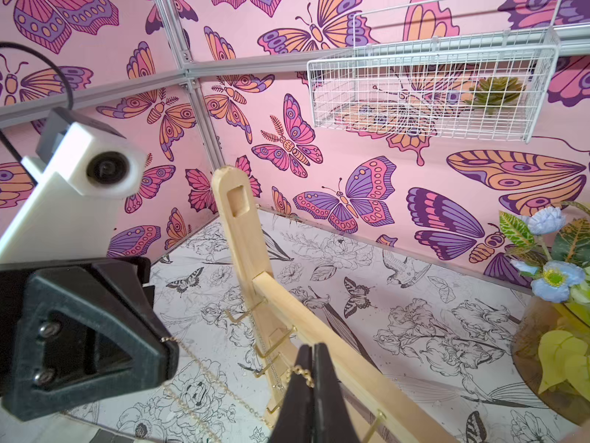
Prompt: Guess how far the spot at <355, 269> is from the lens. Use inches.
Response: 22.6 inches or so.

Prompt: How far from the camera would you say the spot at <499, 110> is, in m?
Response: Close to 0.316 metres.

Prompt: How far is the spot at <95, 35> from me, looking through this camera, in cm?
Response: It's about 57.2 centimetres away.

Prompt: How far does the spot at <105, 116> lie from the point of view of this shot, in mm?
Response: I'd say 620 millimetres.

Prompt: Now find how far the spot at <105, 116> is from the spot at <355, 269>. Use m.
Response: approx 0.681 metres

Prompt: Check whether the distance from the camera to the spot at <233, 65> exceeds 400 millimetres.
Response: Yes

